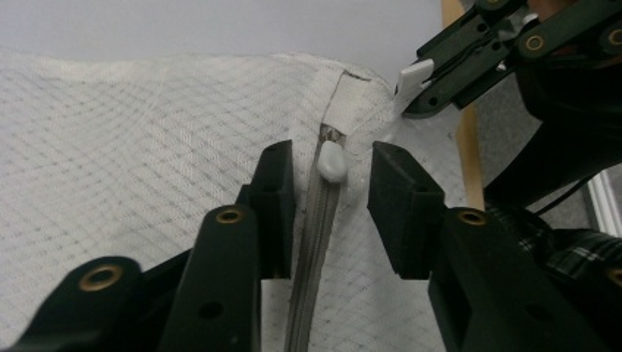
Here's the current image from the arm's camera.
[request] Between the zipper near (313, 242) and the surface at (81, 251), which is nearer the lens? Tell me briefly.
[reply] It's the zipper near (313, 242).
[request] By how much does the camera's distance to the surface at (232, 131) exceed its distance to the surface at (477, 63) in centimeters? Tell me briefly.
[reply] It's 3.9 cm farther away.
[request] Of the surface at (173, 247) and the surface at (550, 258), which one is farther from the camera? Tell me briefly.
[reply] I'd go with the surface at (550, 258).
